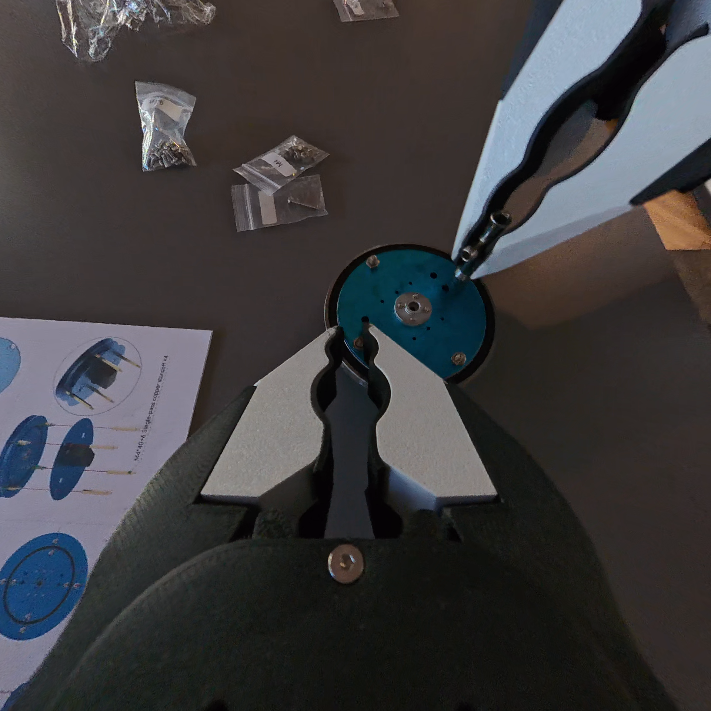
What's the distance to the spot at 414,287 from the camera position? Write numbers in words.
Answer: seventeen centimetres
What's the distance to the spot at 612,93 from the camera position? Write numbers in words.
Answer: eleven centimetres
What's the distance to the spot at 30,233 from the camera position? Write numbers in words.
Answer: twenty centimetres
